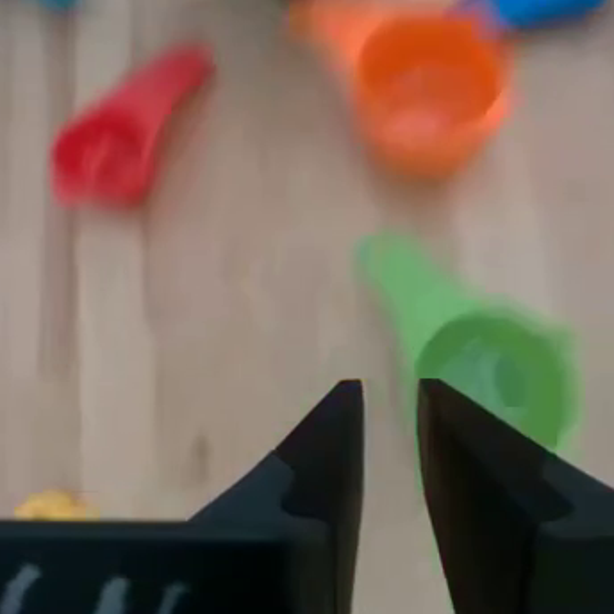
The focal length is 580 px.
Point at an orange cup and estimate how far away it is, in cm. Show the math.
Position in the image: (413, 56)
Opposite edges: (352, 101), (478, 20)
Size in the image = √((478 - 352)² + (101 - 20)²) = 150 px
True size ≈ 8.1 cm
Distance = focal length × true size / size in the image = 580 × 8.1 / 150 = 31.3 cm
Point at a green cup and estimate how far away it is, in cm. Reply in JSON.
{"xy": [481, 345], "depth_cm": 29.2}
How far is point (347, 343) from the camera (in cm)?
32.9
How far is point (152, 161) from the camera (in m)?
0.345
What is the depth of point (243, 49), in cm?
38.3
